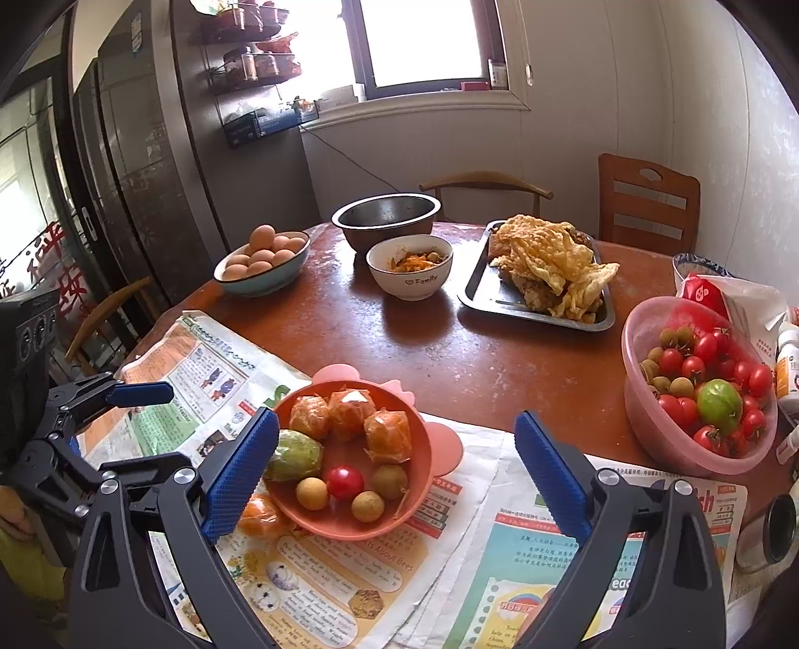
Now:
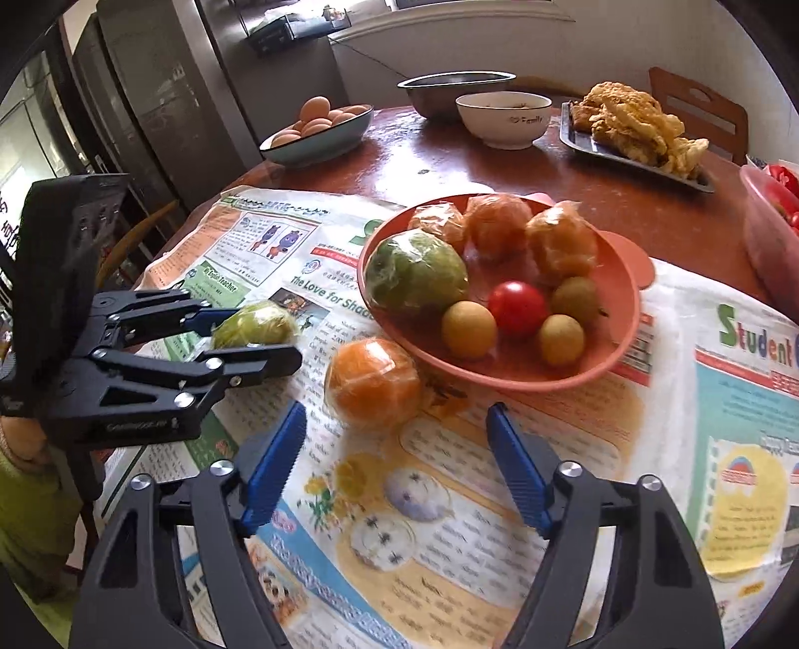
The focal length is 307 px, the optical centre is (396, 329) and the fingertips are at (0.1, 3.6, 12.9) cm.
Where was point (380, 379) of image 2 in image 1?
[255, 520]
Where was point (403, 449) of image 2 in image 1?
[277, 551]
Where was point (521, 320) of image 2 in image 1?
[343, 493]
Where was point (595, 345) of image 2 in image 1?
[394, 511]
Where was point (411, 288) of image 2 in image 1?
[274, 472]
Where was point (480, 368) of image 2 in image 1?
[319, 516]
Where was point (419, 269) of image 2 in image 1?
[278, 463]
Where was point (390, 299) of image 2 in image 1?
[265, 476]
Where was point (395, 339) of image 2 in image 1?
[269, 495]
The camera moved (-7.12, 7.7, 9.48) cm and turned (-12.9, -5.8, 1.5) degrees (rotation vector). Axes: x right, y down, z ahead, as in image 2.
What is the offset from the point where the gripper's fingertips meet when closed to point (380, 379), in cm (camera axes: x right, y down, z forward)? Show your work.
In image 1: (255, 520)
Lens distortion: too large to triangulate
Depth ≈ 11.0 cm
Right of the camera = (x − centre x) × depth ÷ focal length = (380 − 396) × 11.0 ÷ 307 = -0.6 cm
Down from the camera = (y − centre y) × depth ÷ focal length = (379 − 329) × 11.0 ÷ 307 = 1.8 cm
Offset = (right, down, depth) − fingertips = (-0.6, 1.8, 11.0) − (0.1, 3.6, 12.9) = (-0.7, -1.8, -1.9) cm
Between the fingers? no
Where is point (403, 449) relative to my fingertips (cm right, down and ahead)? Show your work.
In image 1: (277, 551)
Lens distortion: too large to triangulate
Depth ≈ 12.8 cm
Right of the camera ≈ 0.3 cm
Down from the camera ≈ 5.3 cm
Offset = (right, down, depth) − fingertips = (0.3, 5.3, 12.8) − (0.1, 3.6, 12.9) = (0.2, 1.7, -0.1) cm
Between the fingers? maybe
